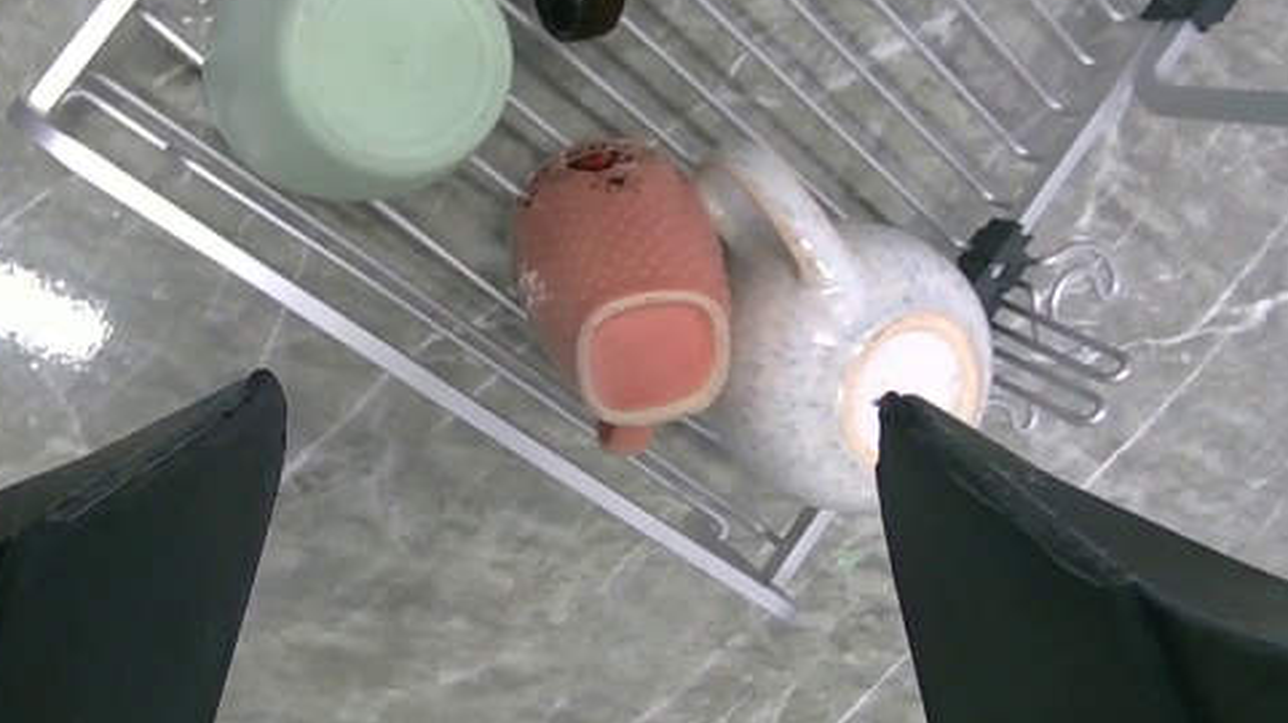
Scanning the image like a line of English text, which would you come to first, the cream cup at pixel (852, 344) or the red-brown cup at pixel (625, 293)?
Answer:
the red-brown cup
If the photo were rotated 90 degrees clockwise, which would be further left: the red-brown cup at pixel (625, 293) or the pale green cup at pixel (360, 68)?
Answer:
the red-brown cup
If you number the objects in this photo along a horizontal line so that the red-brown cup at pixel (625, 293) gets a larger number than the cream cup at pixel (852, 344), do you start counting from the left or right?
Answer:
right
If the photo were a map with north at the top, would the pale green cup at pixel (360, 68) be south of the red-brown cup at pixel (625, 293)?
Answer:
no
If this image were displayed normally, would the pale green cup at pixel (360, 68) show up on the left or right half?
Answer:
left
